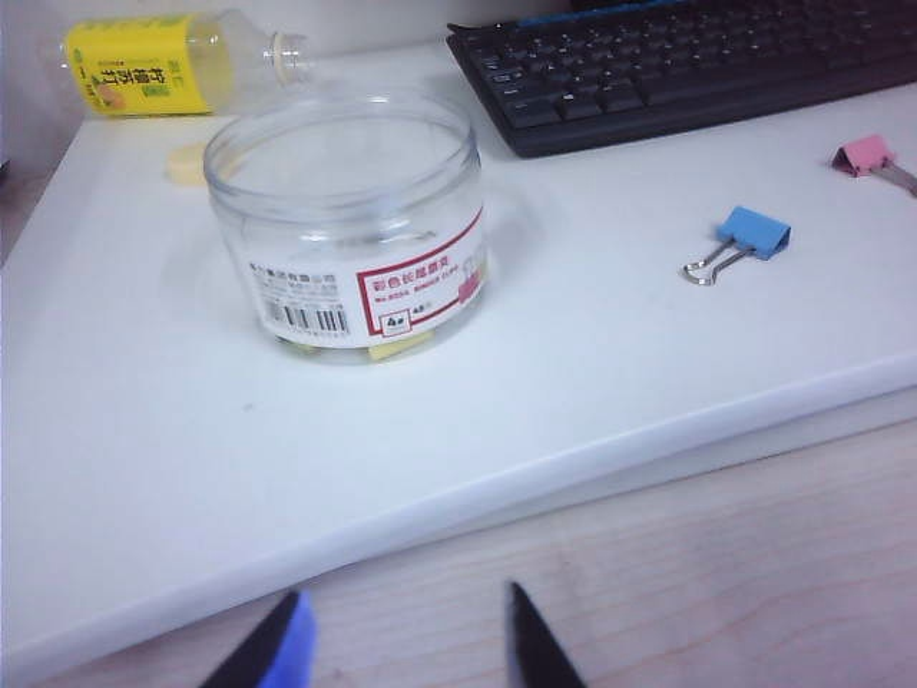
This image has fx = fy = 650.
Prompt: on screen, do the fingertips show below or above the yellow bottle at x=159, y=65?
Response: In the photo, the fingertips are below the yellow bottle at x=159, y=65.

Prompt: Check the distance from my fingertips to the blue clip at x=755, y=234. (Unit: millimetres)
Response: It's 237 millimetres.

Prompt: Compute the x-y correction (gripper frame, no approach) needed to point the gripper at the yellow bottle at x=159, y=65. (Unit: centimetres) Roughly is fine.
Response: It's 19 centimetres left and 3 centimetres up.

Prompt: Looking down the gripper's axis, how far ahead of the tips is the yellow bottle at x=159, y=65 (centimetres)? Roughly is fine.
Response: 38 centimetres more.

